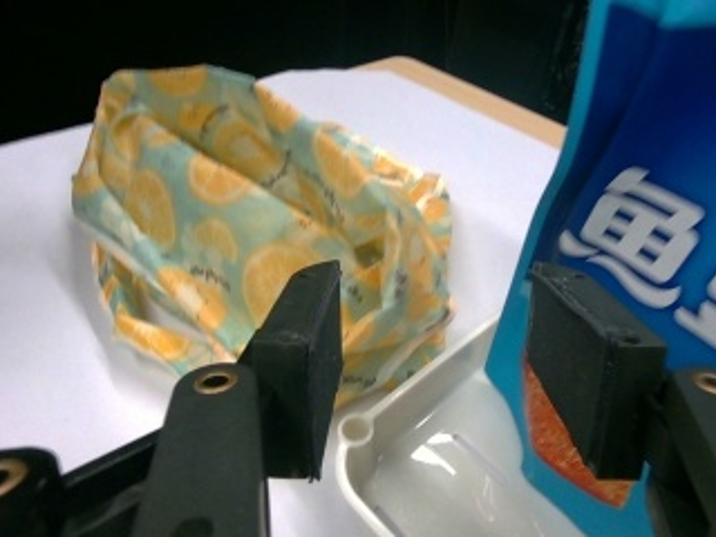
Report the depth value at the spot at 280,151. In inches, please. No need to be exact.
The camera is 13 in from the spot at 280,151.
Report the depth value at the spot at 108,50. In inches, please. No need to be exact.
The camera is 40 in from the spot at 108,50.
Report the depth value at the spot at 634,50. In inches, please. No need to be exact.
The camera is 5 in from the spot at 634,50.
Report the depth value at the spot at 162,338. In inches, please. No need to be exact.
The camera is 11 in from the spot at 162,338.
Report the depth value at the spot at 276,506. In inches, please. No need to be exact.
The camera is 9 in from the spot at 276,506.
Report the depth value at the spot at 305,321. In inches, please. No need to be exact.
The camera is 3 in from the spot at 305,321.
